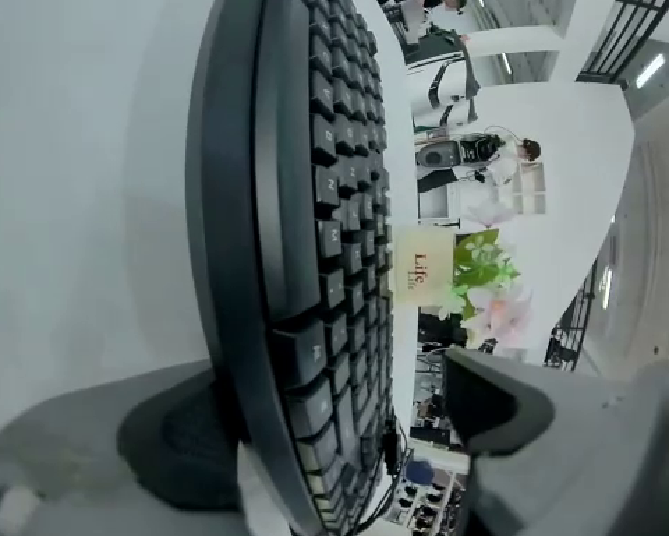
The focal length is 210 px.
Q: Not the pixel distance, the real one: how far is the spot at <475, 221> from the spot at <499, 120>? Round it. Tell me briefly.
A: Estimated: 1.4 meters.
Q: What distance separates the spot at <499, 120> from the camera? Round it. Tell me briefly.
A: That's 1.9 meters.
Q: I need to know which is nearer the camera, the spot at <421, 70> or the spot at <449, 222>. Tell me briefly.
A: The spot at <421, 70>, it seems.
